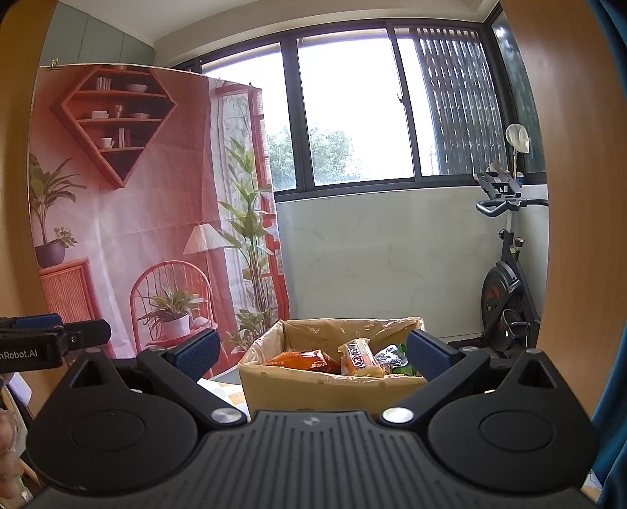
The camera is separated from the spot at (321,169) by 1941 millimeters.
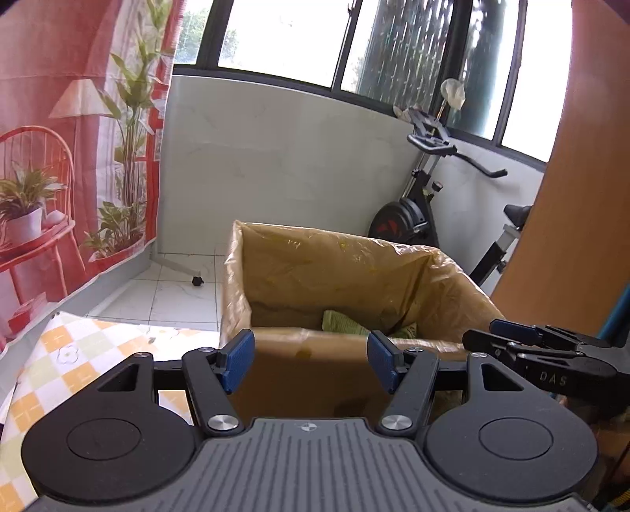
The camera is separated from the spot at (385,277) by 355 millimeters.
